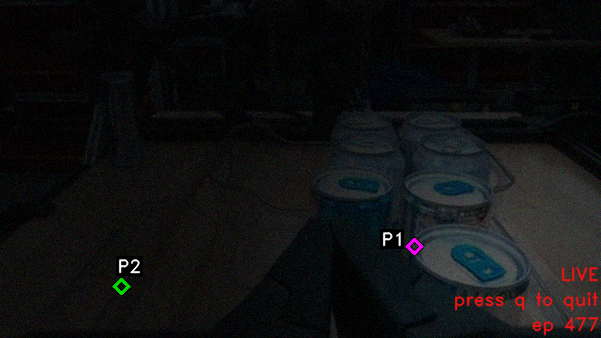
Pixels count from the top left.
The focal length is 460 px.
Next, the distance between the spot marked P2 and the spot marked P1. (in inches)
The distance is about 11.8 in.

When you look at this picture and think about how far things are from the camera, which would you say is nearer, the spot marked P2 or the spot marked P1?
That's the spot marked P1.

